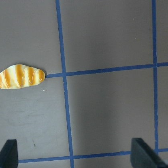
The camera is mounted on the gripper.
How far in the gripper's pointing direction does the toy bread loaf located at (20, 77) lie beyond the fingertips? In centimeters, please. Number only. 33.0
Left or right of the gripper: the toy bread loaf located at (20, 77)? left
